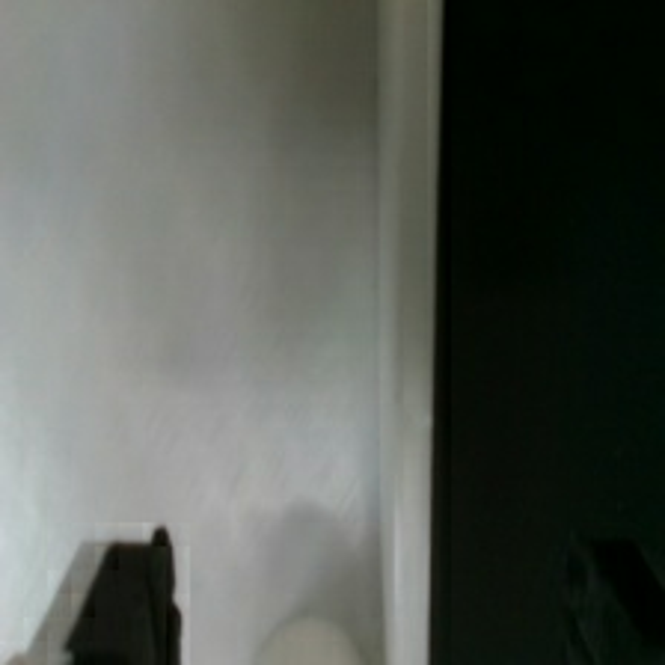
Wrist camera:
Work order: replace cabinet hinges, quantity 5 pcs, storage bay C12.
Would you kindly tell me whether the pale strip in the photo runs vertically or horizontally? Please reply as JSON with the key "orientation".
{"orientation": "vertical"}
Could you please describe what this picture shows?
It is a blurry close-up of a plain greyish surface with a pale vertical strip along its right side, a very dark area beyond that, dark gripper-like parts at the bottom corners and a pale rounded object at the bottom edge.
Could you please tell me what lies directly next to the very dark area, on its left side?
A pale, narrow strip is directly to the left of the very dark area.
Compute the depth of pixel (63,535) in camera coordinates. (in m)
0.111 m
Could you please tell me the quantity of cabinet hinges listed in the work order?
The work order lists 5 pcs of cabinet hinges.
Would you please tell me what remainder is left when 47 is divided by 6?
A remainder of 5.
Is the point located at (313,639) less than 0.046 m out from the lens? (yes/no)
No
